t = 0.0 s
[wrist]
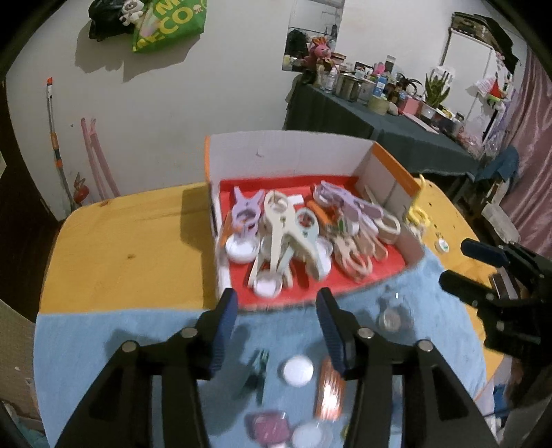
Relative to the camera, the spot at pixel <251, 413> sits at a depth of 15.5 cm.
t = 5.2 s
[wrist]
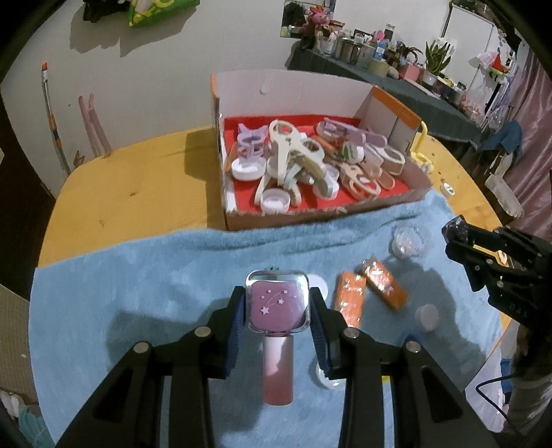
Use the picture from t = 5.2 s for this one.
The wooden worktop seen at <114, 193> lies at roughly 24.0 cm from the camera.
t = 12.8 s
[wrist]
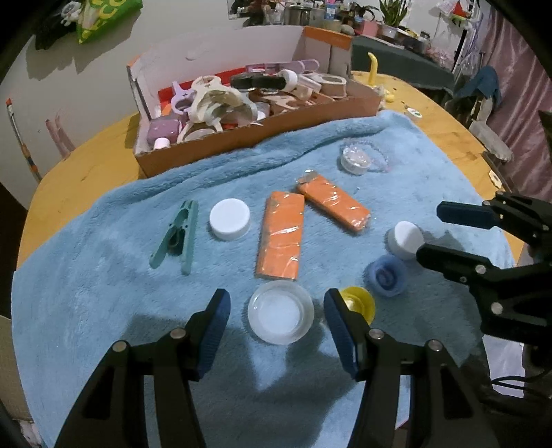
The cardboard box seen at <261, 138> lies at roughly 18.3 cm from the camera.
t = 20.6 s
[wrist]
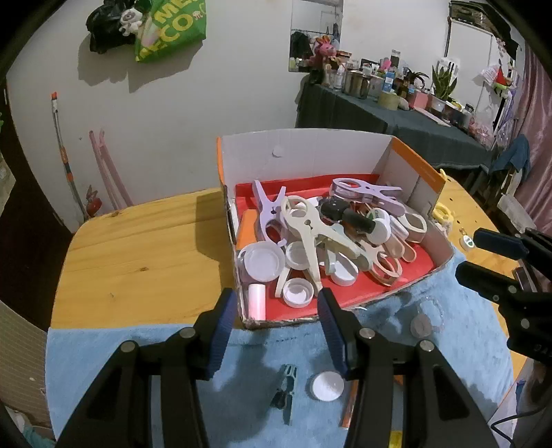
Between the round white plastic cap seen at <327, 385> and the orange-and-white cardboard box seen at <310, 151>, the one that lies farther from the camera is the orange-and-white cardboard box.
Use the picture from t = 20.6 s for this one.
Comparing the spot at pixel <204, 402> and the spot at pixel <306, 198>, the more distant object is the spot at pixel <306, 198>.
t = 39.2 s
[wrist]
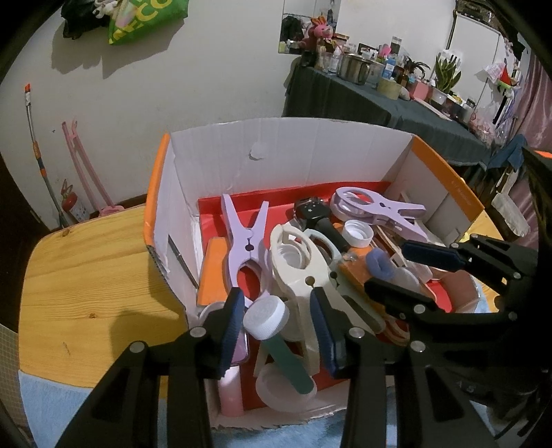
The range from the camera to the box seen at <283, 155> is 19.5 cm.
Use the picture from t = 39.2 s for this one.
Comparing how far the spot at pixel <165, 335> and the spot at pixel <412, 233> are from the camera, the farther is the spot at pixel <412, 233>.
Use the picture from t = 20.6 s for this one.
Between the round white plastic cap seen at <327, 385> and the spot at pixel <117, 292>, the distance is 27.5 cm.
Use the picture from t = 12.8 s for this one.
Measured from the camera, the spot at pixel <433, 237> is 16.0 cm away.
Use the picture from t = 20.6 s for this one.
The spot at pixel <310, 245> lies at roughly 20.7 cm from the camera.
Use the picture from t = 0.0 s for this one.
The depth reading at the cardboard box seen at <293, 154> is 30.9 cm.
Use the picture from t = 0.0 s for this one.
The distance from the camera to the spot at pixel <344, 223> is 27.3 cm.
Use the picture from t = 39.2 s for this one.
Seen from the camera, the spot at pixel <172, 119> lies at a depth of 83.3 cm.
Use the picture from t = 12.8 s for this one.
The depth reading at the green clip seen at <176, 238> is 14.4 cm.
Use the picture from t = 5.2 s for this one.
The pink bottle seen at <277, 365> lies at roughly 9.7 cm from the camera.
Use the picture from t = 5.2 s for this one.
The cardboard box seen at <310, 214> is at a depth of 19.8 cm.
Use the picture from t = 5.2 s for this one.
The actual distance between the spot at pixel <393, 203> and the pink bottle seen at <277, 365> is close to 22.1 cm.
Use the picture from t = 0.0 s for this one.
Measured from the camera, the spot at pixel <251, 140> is 27.3 cm away.
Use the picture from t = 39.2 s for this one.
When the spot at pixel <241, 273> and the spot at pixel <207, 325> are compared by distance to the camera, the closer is the spot at pixel <207, 325>.
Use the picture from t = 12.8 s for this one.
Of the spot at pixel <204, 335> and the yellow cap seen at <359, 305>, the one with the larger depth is the yellow cap seen at <359, 305>.
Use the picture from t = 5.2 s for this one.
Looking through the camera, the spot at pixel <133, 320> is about 15.6 cm away.
